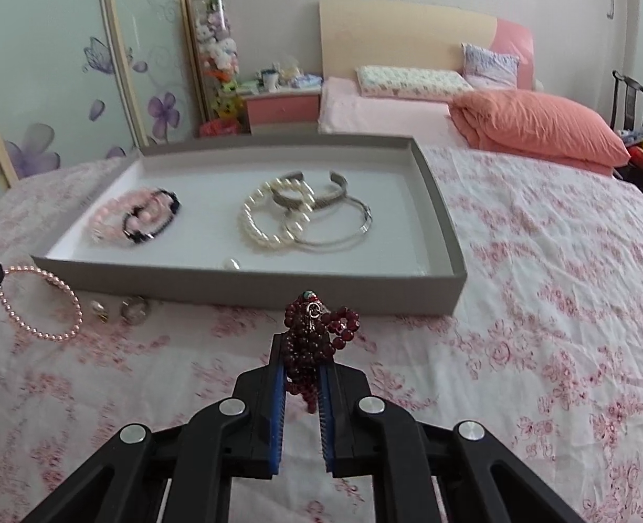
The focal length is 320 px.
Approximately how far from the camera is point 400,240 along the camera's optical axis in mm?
240

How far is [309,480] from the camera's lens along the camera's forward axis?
122 mm

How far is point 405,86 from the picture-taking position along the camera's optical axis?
1512 mm

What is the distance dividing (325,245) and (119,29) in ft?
5.28

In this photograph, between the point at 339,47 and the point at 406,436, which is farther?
the point at 339,47

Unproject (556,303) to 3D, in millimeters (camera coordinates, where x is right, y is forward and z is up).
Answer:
(171, 188, -30)

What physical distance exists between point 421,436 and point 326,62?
2175mm

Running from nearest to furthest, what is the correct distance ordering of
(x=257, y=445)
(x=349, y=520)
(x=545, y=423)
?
(x=257, y=445) < (x=349, y=520) < (x=545, y=423)

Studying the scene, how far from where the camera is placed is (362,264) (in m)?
0.22

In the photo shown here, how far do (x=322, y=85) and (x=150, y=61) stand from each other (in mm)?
1020

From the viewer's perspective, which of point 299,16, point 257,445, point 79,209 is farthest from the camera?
point 299,16

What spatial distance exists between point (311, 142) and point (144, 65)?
5.281 feet

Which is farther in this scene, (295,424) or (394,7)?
(394,7)

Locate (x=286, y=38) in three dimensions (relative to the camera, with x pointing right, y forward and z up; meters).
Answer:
(-0.205, 1.763, 1.466)

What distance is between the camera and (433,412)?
0.14 metres

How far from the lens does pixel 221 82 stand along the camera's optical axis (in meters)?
1.81

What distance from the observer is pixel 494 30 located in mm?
1517

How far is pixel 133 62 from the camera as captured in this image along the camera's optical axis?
119.3cm

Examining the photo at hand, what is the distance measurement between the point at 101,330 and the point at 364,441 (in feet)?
0.66

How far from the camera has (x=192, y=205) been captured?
28.7cm

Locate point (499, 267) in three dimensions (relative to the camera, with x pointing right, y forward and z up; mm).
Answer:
(134, 217, -5)

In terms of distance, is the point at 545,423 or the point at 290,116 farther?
the point at 290,116

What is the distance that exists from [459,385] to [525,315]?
75 millimetres
